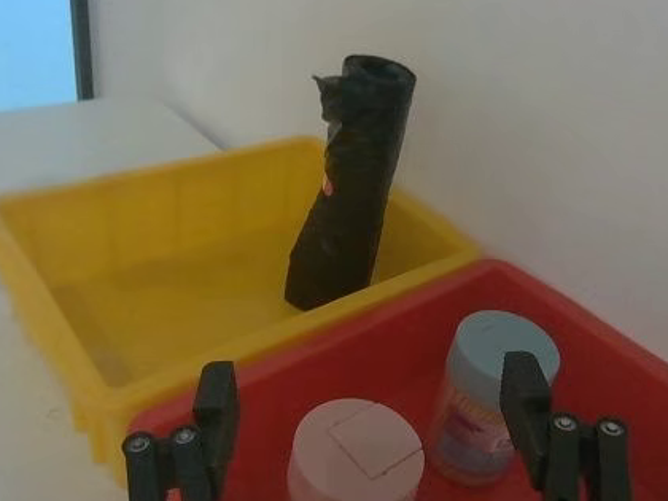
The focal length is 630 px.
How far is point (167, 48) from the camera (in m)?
0.65
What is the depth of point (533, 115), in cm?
34.0
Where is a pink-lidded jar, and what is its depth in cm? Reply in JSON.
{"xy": [357, 458], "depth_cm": 22.3}
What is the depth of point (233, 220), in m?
0.46
